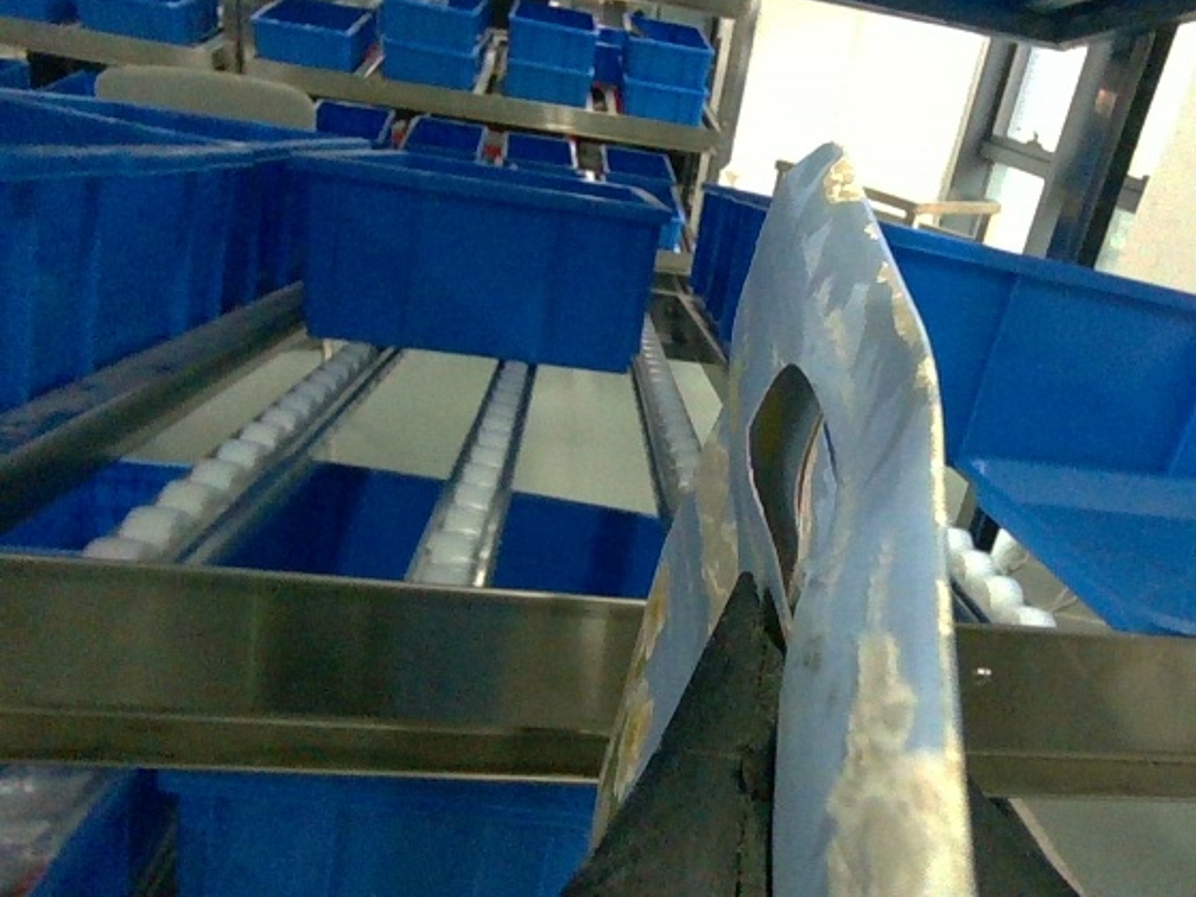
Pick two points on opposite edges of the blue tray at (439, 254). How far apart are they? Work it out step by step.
Physical span ≈ 29.4 cm
Edges: (310, 238), (650, 280)
Span in pixels = √((650 − 310)² + (280 − 238)²) = 343 px
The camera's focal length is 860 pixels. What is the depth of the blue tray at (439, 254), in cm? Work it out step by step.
Distance = focal length × physical span ÷ span in pixels = 860 × 29.4 ÷ 343 = 73.7 cm
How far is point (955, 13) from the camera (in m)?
1.096
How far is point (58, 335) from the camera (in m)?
0.509
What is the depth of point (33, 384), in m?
0.491
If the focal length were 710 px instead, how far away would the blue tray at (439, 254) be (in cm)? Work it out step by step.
Distance = focal length × physical span ÷ span in pixels = 710 × 29.4 ÷ 343 = 60.9 cm
